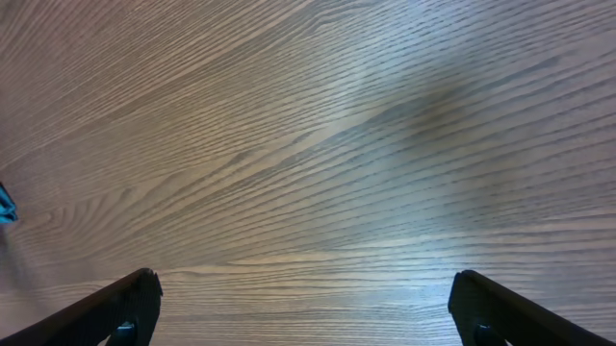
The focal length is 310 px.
Along the viewing direction, how far away is the point at (273, 66)? Answer in a sentence.
The estimated depth of the point at (273, 66) from the camera is 28.4 centimeters.
Along the viewing direction, how far away is the point at (569, 134)? Answer in a sentence.
The estimated depth of the point at (569, 134) from the camera is 22.2 centimeters.
Along the viewing direction, how far away is the point at (406, 199)? Answer in a sentence.
The estimated depth of the point at (406, 199) from the camera is 27.7 centimeters.
Along the viewing direction, how far away is the point at (317, 136)? Answer in a sentence.
The estimated depth of the point at (317, 136) from the camera is 28.9 centimeters.
Along the viewing direction, how far away is the point at (37, 82)? Answer in a sentence.
The estimated depth of the point at (37, 82) from the camera is 39.9 centimeters.
Along the viewing direction, how far away is the point at (81, 318)? Answer in a sentence.
The estimated depth of the point at (81, 318) from the camera is 6.3 centimeters.
